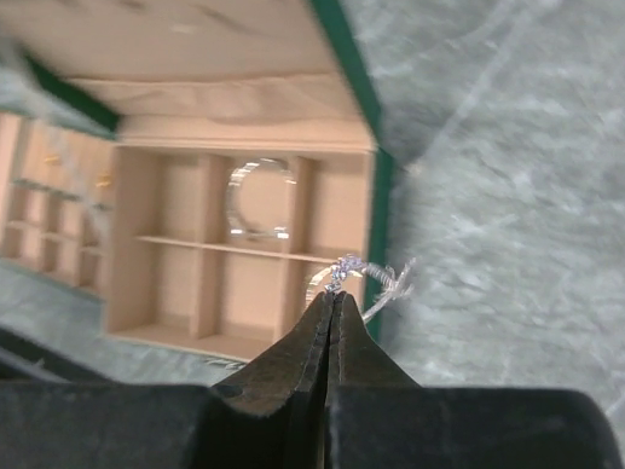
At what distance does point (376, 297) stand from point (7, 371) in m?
0.43

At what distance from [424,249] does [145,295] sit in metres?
0.26

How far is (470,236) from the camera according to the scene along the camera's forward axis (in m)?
0.36

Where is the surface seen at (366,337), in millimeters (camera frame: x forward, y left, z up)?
(103, -12, -23)

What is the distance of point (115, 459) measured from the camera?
3.2 cm

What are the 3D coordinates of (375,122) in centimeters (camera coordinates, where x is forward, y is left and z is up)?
(32.8, -4.4, 7.7)

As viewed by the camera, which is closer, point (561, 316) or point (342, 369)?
point (342, 369)

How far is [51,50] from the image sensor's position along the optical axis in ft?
1.06

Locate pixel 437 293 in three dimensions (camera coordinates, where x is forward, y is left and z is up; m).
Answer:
(0.375, -0.100, -0.047)

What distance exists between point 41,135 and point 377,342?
39.0 cm

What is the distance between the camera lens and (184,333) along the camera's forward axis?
0.44 meters

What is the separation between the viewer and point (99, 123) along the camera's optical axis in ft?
1.30

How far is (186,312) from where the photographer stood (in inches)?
17.96

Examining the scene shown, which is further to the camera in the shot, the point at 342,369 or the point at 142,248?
the point at 142,248

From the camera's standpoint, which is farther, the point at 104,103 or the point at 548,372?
the point at 104,103

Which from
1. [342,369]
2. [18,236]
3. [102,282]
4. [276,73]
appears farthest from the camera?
[18,236]

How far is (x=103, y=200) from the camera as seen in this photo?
1.539 feet

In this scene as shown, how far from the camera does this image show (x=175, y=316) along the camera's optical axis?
461 mm

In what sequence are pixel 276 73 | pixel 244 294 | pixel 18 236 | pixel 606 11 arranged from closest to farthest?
pixel 276 73 → pixel 606 11 → pixel 244 294 → pixel 18 236

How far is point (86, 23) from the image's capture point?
0.28m

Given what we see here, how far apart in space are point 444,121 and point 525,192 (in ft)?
0.28

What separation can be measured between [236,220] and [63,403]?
0.40 meters

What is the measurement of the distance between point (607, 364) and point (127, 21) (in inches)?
15.27
